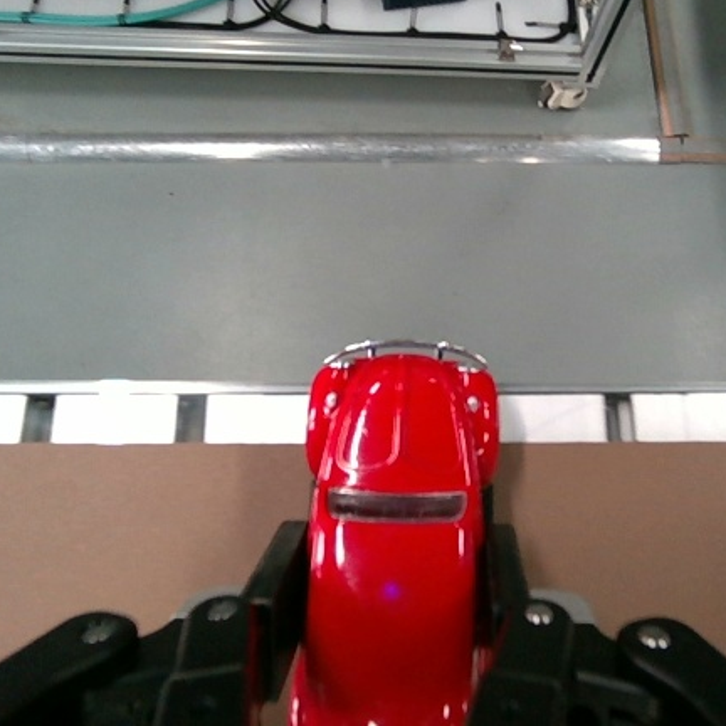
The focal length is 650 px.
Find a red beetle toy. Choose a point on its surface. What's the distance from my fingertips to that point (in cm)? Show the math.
Where the fingertips would meet: at (400, 563), depth ~ 16.4 cm
Red beetle toy: at (399, 506), depth ~ 13.2 cm
Forward = object depth - fingertip depth = 13.2 - 16.4 = -3.2 cm
Right of the fingertips ~ 0.2 cm
Down from the fingertips ~ -2.3 cm
Distance = sqrt(forward**2 + right**2 + down**2) = sqrt((-3.2)**2 + 0.2**2 + (-2.3)**2) = 3.9 cm
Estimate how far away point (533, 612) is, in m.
0.116
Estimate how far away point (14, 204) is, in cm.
96.1
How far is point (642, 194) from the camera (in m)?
1.049
